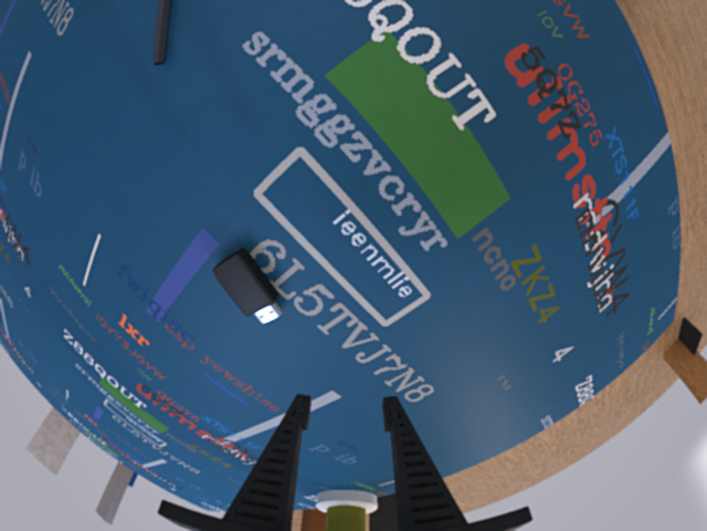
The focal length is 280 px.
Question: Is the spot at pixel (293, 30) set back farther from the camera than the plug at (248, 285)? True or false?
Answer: False.

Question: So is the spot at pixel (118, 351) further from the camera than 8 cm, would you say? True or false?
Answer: True.

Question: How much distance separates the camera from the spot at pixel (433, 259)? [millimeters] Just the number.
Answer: 143

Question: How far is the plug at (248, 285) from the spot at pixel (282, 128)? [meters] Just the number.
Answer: 0.08

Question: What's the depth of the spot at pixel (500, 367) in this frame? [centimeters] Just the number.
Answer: 18

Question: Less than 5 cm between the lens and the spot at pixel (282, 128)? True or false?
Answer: False.

